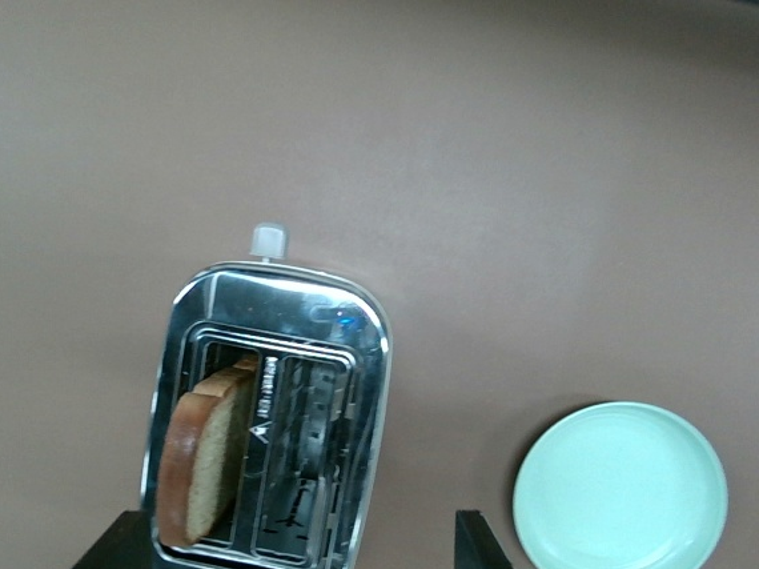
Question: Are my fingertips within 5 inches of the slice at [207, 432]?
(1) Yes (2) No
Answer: 2

